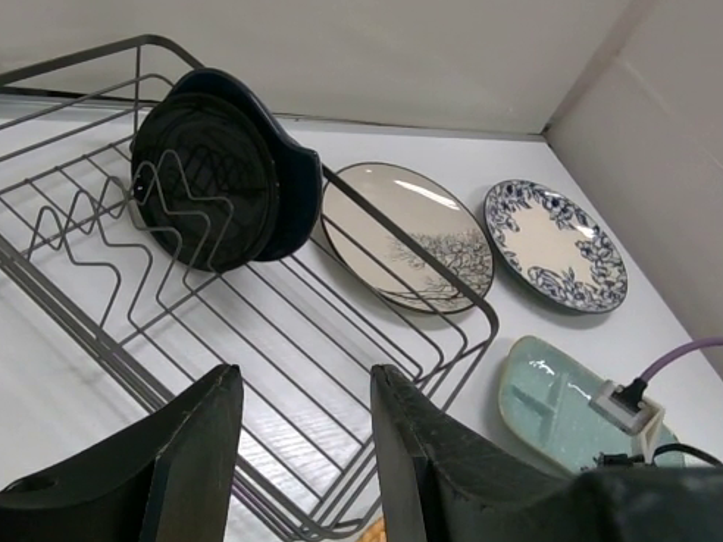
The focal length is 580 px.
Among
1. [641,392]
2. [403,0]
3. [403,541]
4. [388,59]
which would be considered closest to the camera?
[403,541]

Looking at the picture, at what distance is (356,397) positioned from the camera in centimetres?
49.3

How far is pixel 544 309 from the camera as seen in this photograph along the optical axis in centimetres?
69.4

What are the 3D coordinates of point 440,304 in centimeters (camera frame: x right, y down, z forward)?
(8.2, 3.6, 60.9)

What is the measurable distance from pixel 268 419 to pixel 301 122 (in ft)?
1.371

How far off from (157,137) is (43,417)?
0.245 m

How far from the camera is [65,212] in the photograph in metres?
0.492

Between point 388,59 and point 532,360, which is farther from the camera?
point 388,59

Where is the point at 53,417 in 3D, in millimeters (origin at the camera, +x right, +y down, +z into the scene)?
(-217, 103, 384)

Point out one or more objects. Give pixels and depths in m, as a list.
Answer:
- green plate [557, 406]: 0.585 m

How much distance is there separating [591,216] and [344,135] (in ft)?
1.329

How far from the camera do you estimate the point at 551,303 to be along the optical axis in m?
0.705

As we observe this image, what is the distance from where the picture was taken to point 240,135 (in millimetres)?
448

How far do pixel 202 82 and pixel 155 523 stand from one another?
0.433 meters

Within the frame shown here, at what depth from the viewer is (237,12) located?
2.008 ft

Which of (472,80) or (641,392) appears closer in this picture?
(641,392)

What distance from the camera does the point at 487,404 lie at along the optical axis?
0.561 metres

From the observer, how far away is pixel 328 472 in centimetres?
44.3
